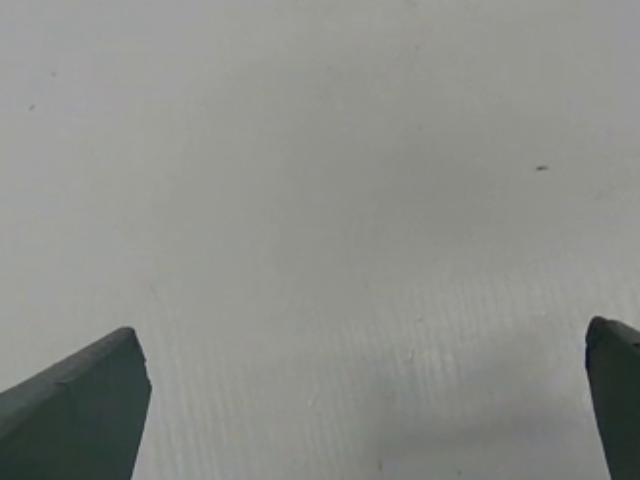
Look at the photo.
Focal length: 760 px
Question: If you measured from the camera, how much farther would the spot at pixel (45, 242) be than the spot at pixel (477, 328) in inches? Reply in plain English.
Answer: The front-to-back separation from the spot at pixel (477, 328) back to the spot at pixel (45, 242) is 2.0 inches.

Question: What distance is the spot at pixel (159, 159) from the camera at in inches? Reply in plain English.
Answer: The camera is separated from the spot at pixel (159, 159) by 12.2 inches.

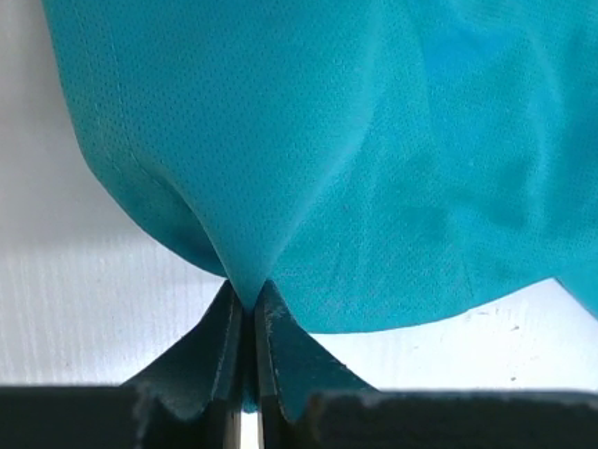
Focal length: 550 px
Question: If you measured from the camera, how much farther would the spot at pixel (290, 268) be than the spot at pixel (85, 129) in inches? Reply in plain English.
Answer: The front-to-back separation from the spot at pixel (85, 129) back to the spot at pixel (290, 268) is 1.3 inches.

Question: What distance is the spot at pixel (8, 9) from the camera at in inches? Reply in plain English.
Answer: The camera is separated from the spot at pixel (8, 9) by 5.5 inches.

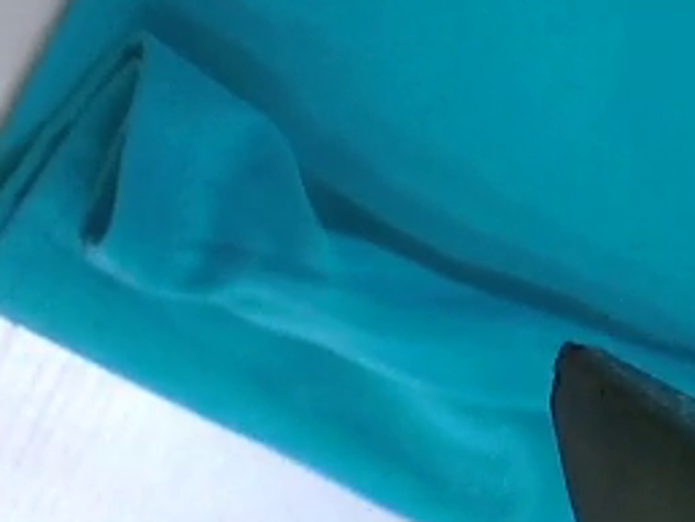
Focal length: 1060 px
Question: What distance is the spot at pixel (607, 181) from the camera at in inches? Reply in plain English.
Answer: The camera is separated from the spot at pixel (607, 181) by 10.4 inches.

